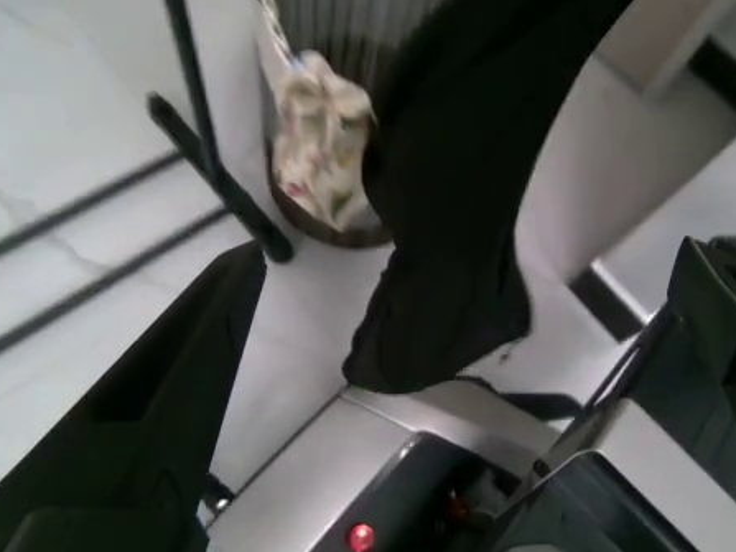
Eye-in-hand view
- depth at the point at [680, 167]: 117.4cm.
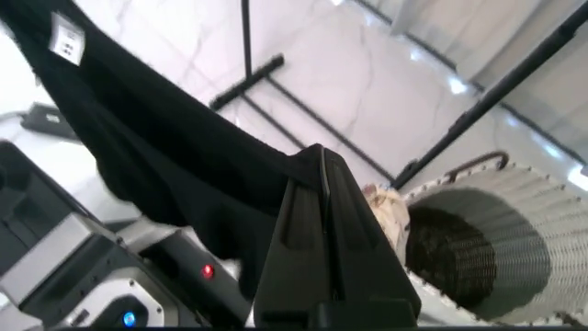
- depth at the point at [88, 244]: 46.3cm.
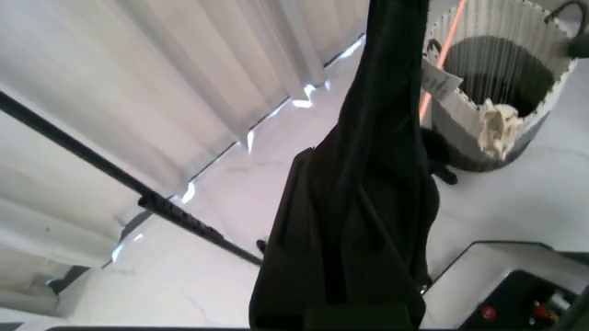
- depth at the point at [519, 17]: 90.3cm.
